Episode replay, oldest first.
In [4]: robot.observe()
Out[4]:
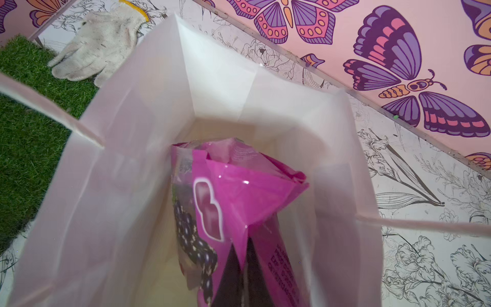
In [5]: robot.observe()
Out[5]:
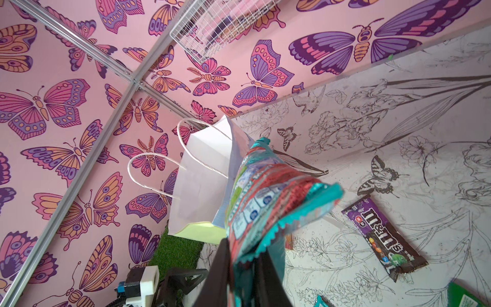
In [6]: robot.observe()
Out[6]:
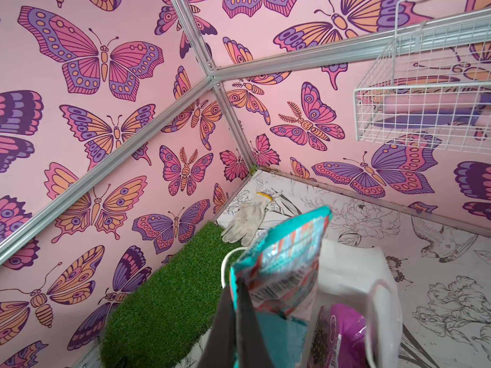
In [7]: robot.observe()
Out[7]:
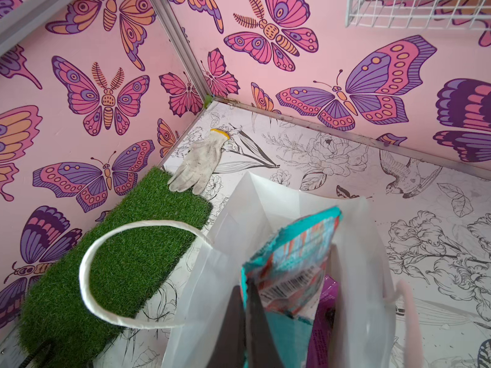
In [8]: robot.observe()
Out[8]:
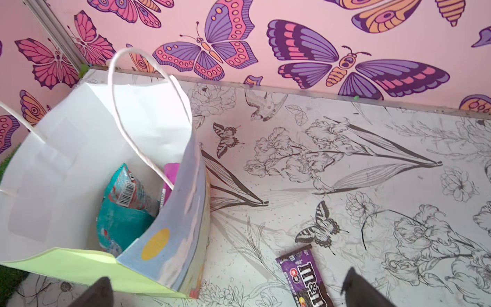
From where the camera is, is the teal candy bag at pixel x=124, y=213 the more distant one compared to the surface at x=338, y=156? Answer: no
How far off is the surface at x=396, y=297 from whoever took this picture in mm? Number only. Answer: 372
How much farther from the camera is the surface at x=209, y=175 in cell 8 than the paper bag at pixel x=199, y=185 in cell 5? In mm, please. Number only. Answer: 102
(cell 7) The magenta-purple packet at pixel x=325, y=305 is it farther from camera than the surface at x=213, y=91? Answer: no
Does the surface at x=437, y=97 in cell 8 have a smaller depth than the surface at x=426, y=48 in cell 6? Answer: no
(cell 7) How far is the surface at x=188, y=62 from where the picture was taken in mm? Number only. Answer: 646
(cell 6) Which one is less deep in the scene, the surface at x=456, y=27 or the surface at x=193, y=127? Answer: surface at x=456, y=27
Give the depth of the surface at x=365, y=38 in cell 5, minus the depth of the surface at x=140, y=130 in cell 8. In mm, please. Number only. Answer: 100
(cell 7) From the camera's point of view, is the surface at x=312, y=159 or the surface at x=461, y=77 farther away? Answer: surface at x=312, y=159
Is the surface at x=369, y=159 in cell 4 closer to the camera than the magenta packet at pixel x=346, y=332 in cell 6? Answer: no
